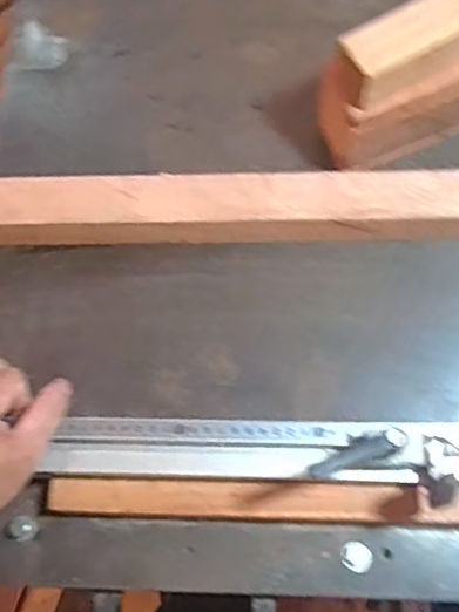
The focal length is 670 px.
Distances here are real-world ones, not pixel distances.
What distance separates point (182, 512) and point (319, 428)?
11.8cm

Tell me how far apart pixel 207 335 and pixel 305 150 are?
0.663 ft

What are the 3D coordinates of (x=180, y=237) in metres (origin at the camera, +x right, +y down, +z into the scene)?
(-0.042, -0.058, 0.573)

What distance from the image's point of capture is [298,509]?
474 millimetres

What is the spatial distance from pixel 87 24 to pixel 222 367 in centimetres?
39.3

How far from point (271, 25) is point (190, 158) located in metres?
0.168

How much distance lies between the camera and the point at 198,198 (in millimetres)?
558

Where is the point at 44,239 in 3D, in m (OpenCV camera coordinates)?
(-0.160, -0.057, 0.587)

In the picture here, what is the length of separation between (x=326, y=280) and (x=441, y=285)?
9.2cm

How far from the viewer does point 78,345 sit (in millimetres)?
553

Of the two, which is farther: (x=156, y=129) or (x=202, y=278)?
(x=156, y=129)

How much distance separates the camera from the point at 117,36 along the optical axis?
0.680 metres

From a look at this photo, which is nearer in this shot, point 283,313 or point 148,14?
point 283,313

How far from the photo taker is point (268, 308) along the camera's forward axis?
55.4 centimetres

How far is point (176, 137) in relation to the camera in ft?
2.054

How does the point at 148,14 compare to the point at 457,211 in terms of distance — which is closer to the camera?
the point at 457,211

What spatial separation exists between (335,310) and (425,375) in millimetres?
89

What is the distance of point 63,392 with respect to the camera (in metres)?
0.491

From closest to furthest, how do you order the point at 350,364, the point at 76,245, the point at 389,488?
the point at 389,488 < the point at 350,364 < the point at 76,245

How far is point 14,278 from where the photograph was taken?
0.585 metres

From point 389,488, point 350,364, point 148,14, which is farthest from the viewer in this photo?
point 148,14

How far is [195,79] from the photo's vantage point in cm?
65.0

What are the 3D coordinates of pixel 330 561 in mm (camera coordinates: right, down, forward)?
(74, 188, 482)
